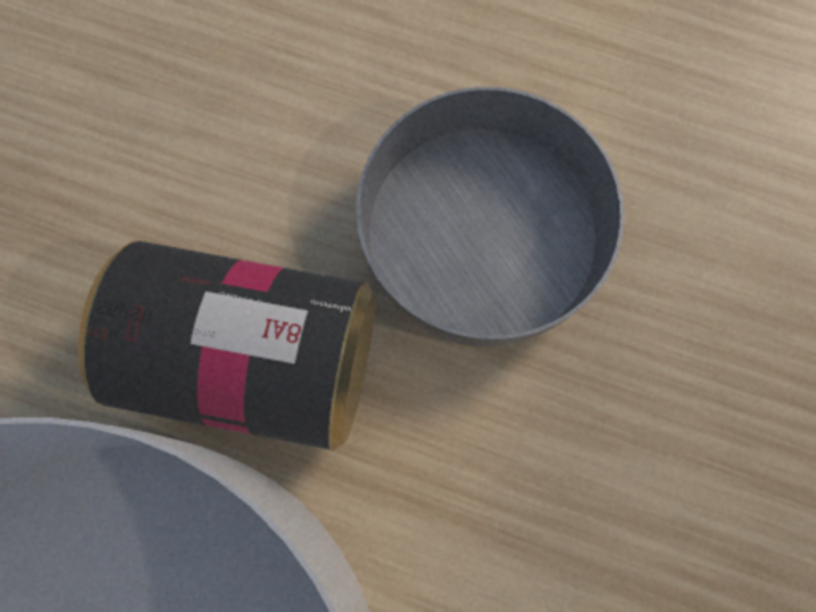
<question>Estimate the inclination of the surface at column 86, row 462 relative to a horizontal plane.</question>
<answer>~1°</answer>
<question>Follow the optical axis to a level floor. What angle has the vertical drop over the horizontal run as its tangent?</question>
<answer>~77°</answer>
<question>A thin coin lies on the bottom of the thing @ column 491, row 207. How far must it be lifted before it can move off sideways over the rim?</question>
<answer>~0.03 meters</answer>
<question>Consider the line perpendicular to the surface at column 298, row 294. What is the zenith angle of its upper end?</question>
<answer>~34°</answer>
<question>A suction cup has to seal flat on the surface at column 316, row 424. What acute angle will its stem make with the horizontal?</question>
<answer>~38°</answer>
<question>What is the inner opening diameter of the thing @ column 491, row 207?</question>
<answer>~0.12 meters</answer>
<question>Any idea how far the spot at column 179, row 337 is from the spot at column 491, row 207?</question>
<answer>~0.17 meters</answer>
